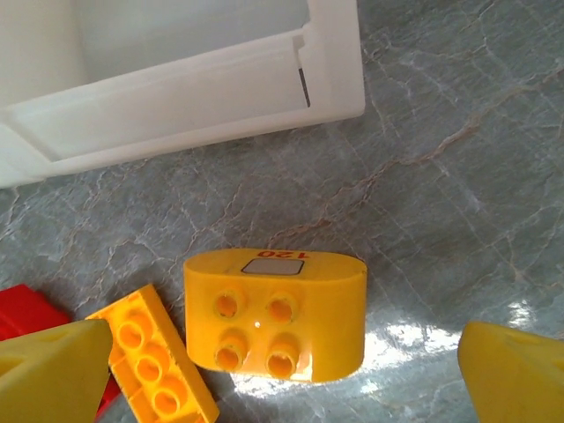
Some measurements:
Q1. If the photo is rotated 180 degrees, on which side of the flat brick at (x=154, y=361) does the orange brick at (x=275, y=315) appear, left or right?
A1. left

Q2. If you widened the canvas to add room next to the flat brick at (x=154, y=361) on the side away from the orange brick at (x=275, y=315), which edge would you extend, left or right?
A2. left

